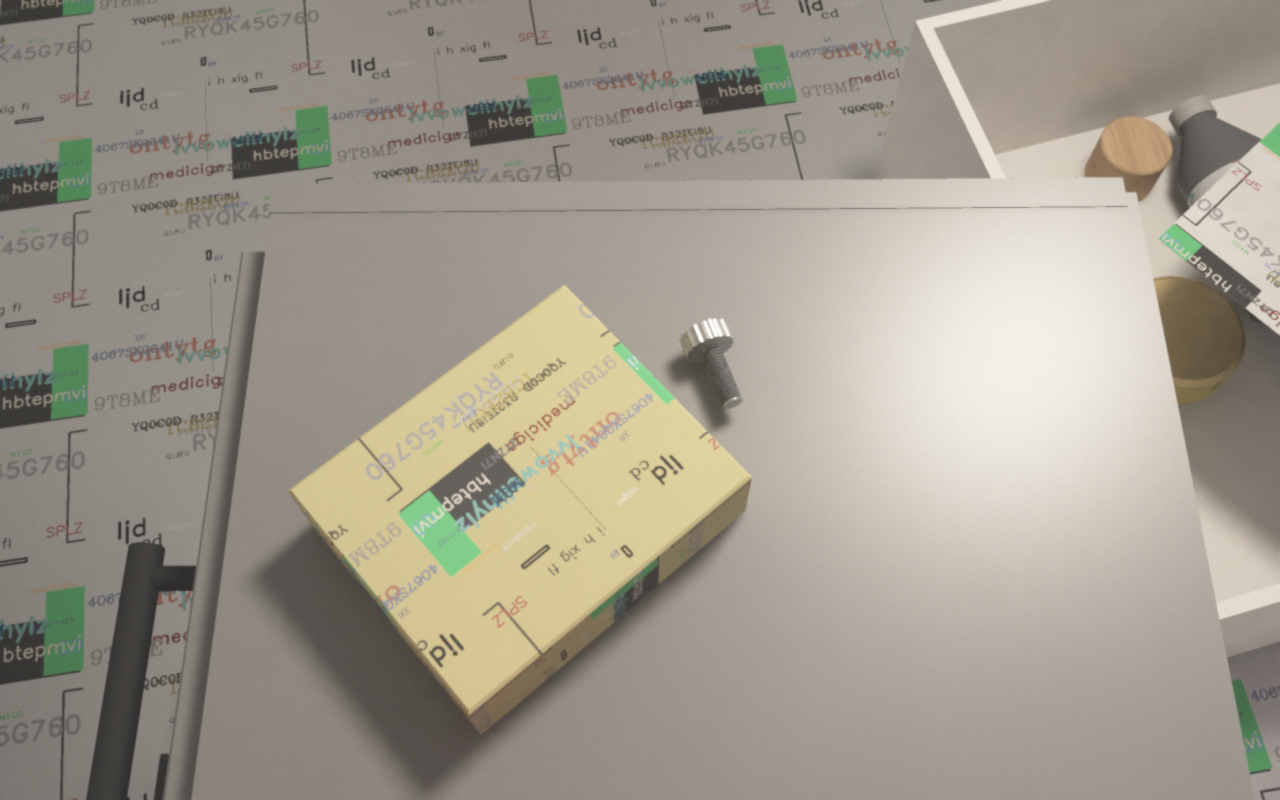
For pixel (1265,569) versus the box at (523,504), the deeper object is pixel (1265,569).
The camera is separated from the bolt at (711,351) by 36.6 cm.
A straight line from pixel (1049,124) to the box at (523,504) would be 74.5 cm long.
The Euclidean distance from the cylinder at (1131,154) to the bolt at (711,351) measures 66.6 cm.
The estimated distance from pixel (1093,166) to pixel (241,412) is 73.7 cm.
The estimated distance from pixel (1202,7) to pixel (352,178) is 60.8 cm.
